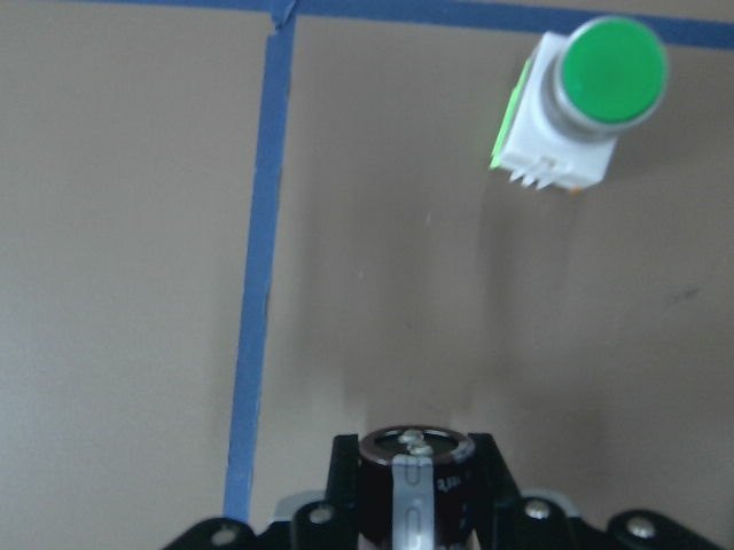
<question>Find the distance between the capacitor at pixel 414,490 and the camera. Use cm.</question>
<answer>Approximately 12.7 cm.</answer>
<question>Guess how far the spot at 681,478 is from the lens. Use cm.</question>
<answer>Approximately 18.7 cm.</answer>
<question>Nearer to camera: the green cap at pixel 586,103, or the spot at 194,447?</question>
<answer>The green cap at pixel 586,103.</answer>
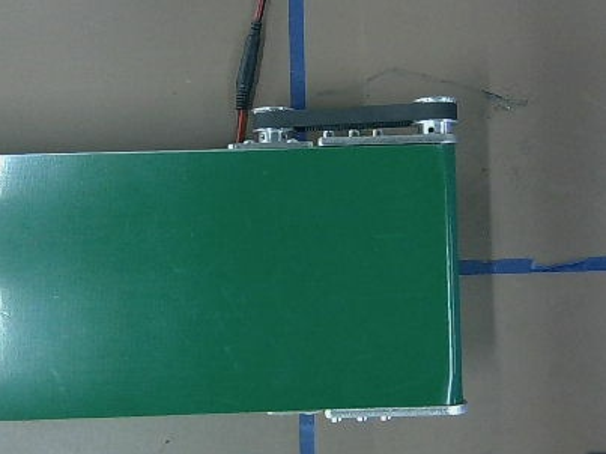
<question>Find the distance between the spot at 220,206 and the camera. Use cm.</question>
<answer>Approximately 40.0 cm.</answer>
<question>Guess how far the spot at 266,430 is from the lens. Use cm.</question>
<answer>Approximately 46.8 cm.</answer>
